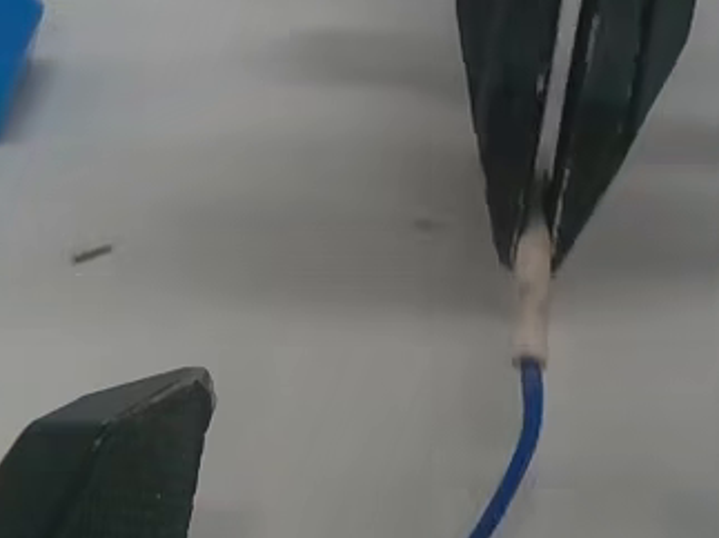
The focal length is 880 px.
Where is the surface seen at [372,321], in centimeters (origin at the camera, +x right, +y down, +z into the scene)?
(0.2, 0.9, 15.1)

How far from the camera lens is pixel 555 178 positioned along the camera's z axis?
0.12 m

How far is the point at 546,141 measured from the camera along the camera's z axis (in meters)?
0.13

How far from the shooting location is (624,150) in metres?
0.12

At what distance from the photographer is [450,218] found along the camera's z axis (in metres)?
0.16

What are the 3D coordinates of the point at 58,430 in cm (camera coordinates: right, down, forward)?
(-2.5, 1.4, 7.6)

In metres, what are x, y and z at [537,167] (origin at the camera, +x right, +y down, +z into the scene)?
(0.026, -0.014, 0.125)

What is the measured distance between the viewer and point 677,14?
4.73 inches

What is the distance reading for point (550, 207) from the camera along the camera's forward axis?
125mm

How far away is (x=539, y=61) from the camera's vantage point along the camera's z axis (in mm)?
122

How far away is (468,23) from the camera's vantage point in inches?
4.97

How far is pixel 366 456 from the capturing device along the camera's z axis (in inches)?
5.26
